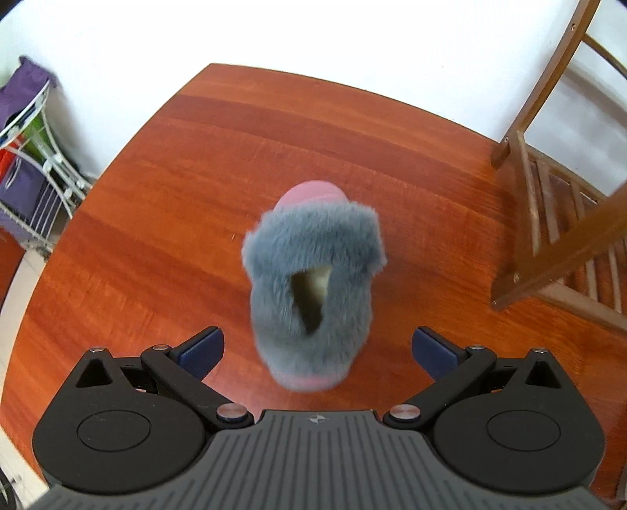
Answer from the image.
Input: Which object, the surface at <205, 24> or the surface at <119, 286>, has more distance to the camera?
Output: the surface at <205, 24>
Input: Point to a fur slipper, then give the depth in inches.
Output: <314, 290>, 6.8 inches
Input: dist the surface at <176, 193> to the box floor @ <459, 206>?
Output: no box floor in view
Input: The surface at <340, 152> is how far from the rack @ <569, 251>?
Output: 10.6 inches
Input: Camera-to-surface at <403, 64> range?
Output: 13.4 inches
